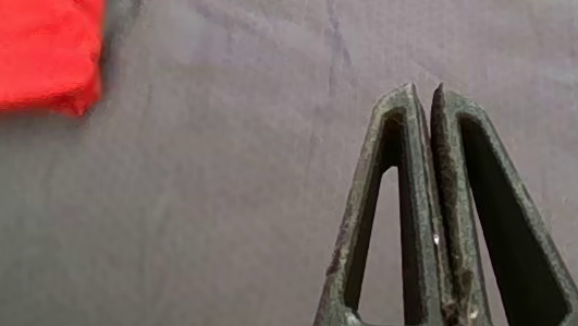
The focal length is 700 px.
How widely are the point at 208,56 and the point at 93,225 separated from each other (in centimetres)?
11.6

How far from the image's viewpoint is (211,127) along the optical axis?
0.386 m

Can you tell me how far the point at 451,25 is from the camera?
1.351 ft

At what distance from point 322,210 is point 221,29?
138mm

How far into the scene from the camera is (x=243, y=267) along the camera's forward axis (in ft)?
1.120

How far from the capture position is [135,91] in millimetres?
404

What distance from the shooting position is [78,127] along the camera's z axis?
392 mm

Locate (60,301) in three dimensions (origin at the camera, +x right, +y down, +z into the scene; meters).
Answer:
(-0.110, 0.066, 0.361)

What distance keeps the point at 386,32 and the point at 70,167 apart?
192 mm

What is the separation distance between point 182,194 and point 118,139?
0.170 feet

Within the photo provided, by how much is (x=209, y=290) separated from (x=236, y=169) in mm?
65

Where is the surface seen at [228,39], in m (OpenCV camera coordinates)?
(-0.035, -0.074, 0.419)

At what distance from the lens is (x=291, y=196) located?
0.359m

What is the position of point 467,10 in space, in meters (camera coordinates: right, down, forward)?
(0.110, -0.094, 0.418)

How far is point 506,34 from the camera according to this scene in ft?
1.334

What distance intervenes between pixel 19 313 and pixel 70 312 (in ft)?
0.093

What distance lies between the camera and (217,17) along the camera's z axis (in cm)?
42.8

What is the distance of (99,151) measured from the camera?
384 millimetres
